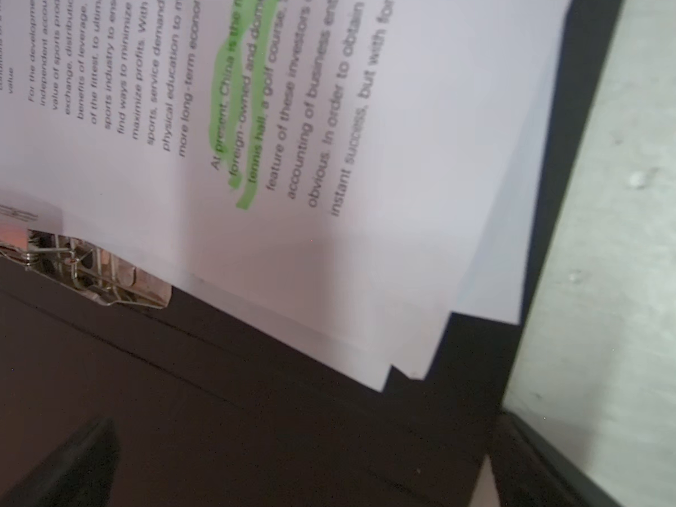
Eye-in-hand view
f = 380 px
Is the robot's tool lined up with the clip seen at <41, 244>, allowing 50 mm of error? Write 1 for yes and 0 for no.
0
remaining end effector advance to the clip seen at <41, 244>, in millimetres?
Roughly 74 mm ahead of the tips.
